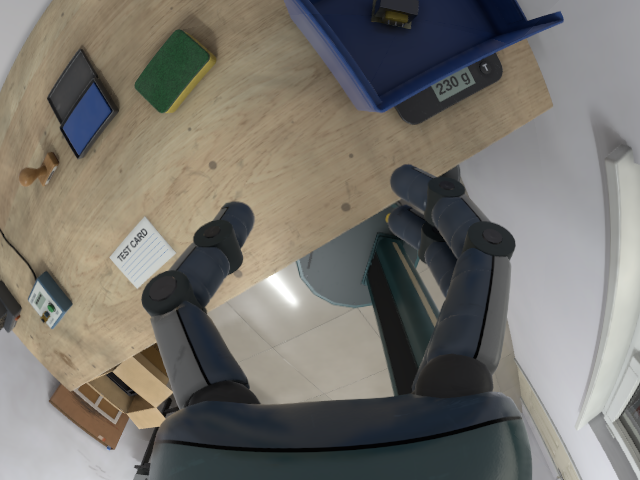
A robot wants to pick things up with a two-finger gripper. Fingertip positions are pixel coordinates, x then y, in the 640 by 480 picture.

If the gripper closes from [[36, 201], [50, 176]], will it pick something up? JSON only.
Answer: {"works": false, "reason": "misses"}

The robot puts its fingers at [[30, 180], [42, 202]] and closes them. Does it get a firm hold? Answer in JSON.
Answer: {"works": false, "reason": "slips"}

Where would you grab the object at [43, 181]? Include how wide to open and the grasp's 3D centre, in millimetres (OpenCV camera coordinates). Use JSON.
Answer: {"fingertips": [[27, 165], [39, 185]], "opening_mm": 48, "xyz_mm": [-473, -106, 297]}

